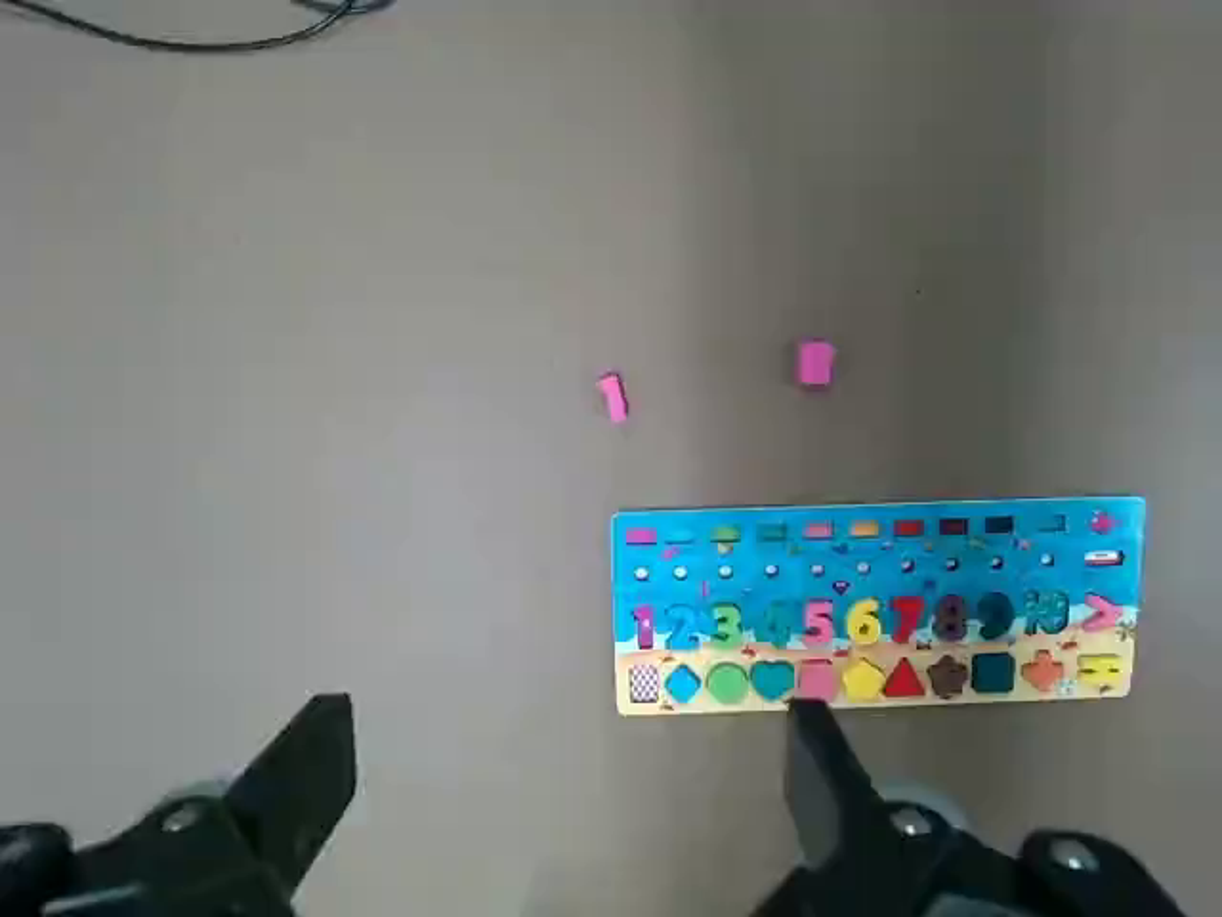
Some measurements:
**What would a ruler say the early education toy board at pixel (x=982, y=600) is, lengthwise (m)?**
0.454 m

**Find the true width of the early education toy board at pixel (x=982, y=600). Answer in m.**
0.179 m

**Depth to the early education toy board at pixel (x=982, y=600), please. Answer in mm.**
634 mm

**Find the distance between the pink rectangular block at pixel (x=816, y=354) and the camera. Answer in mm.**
593 mm

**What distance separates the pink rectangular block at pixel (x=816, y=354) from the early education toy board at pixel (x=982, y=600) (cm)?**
26.0 cm

